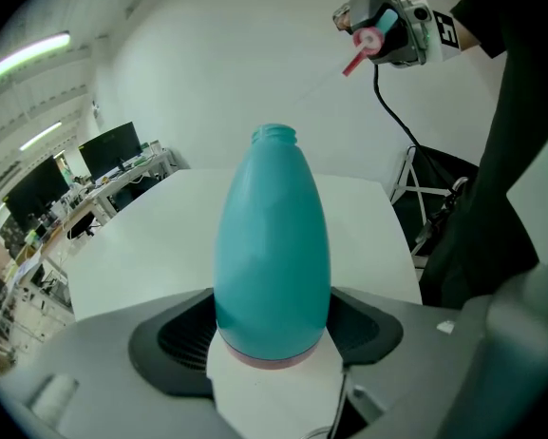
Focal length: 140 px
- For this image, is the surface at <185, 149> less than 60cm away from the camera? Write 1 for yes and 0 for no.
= 0
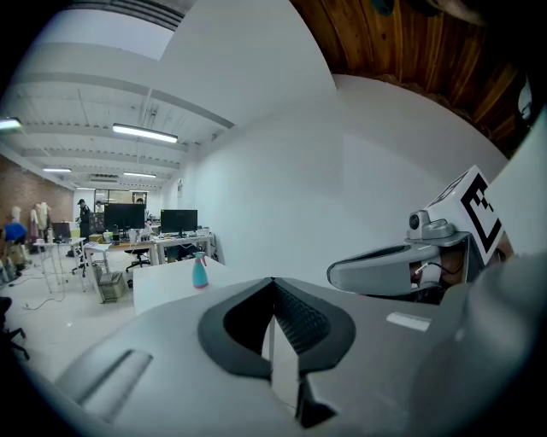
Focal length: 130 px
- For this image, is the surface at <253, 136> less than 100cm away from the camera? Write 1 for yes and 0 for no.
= 0
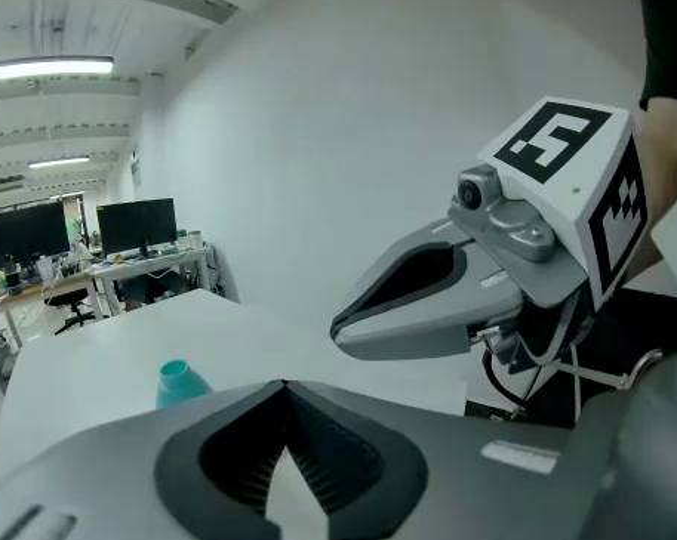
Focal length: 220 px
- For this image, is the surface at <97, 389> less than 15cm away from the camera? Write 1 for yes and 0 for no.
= 0
